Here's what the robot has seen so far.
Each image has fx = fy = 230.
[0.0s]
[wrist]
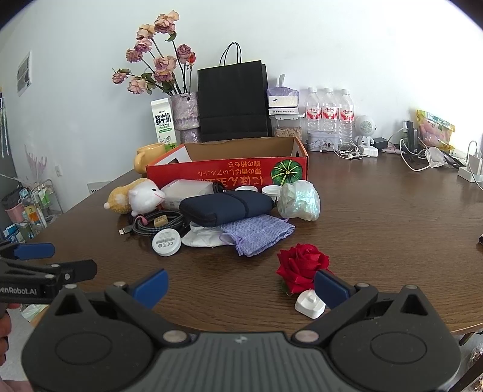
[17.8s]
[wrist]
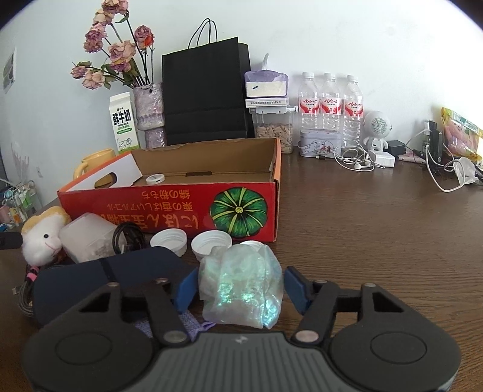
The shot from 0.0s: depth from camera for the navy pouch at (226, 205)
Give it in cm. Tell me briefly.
About 29 cm.
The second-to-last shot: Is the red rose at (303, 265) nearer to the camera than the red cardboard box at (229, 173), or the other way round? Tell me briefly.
Looks like the red rose.
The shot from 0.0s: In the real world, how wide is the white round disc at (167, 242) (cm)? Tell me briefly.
Just about 4 cm.
